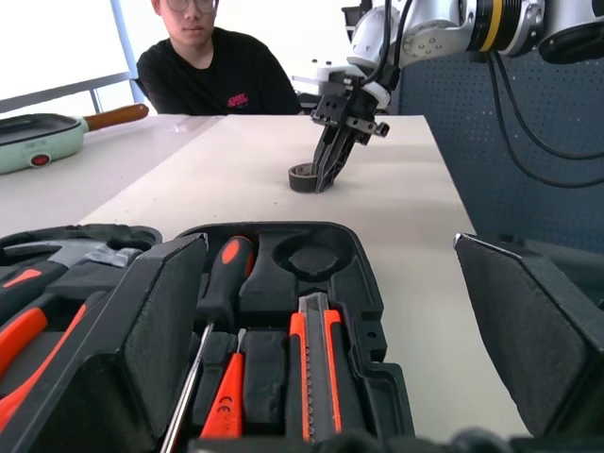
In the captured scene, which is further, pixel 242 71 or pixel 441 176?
pixel 242 71

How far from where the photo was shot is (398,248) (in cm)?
31.5

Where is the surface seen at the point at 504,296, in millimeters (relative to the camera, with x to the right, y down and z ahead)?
(44, 14, 78)

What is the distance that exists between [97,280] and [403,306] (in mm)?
205

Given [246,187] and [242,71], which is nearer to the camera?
[246,187]

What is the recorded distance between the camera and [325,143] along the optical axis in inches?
15.83

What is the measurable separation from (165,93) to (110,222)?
78.9 centimetres

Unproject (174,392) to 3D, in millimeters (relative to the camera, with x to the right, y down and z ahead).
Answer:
(-25, 34, 77)

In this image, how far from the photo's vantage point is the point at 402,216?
36.3 cm

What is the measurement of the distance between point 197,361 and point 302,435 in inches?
2.58

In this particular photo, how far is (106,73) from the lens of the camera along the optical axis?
124.0 centimetres

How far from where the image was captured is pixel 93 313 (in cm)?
6.5

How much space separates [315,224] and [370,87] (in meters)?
0.161

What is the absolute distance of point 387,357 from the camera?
0.711 feet

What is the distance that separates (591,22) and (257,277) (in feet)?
1.130

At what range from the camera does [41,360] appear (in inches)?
7.64

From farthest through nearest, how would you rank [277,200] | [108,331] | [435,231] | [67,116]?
1. [67,116]
2. [277,200]
3. [435,231]
4. [108,331]

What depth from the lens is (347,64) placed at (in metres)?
0.360

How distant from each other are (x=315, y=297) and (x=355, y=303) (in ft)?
0.096

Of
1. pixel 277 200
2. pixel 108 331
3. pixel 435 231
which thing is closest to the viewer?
pixel 108 331

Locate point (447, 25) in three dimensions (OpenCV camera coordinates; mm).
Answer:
(137, -186, 336)

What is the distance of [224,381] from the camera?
0.587 feet

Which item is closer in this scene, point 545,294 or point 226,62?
point 545,294
